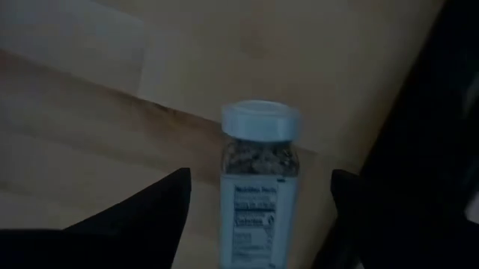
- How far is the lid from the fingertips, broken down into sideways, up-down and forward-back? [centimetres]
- left by 0.2 cm, up by 2.3 cm, forward by 1.1 cm
